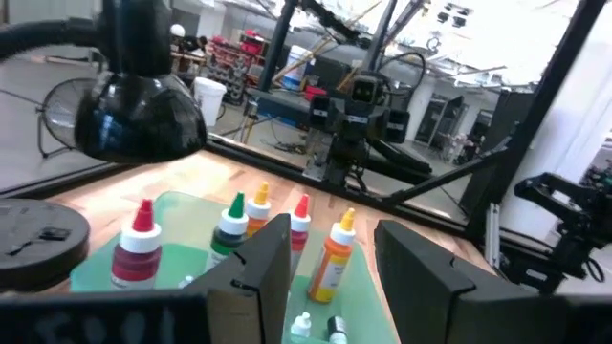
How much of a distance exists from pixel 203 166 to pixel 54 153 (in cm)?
223.5

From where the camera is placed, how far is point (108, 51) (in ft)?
0.94

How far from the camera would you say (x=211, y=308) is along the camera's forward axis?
0.04 m

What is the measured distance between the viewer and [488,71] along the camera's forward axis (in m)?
3.56

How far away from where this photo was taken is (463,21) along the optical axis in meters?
3.50

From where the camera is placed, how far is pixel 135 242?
23.2 cm

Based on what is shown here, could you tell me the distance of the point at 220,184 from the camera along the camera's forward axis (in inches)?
22.64

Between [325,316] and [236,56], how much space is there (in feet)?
12.81

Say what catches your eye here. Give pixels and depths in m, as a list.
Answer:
- red-capped bottle (139, 251): 0.234 m

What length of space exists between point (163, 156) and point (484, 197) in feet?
2.28

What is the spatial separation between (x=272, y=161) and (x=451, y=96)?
3.59 metres

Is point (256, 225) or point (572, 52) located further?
point (572, 52)

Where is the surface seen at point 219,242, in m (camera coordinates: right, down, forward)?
(-0.089, 0.067, 0.311)

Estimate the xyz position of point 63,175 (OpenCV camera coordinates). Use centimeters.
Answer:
(-34.3, 0.0, 42.9)

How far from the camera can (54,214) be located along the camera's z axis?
30.5cm

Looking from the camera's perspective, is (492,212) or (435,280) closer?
(435,280)

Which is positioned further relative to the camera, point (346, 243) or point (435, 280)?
point (346, 243)

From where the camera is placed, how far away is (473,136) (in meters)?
3.62
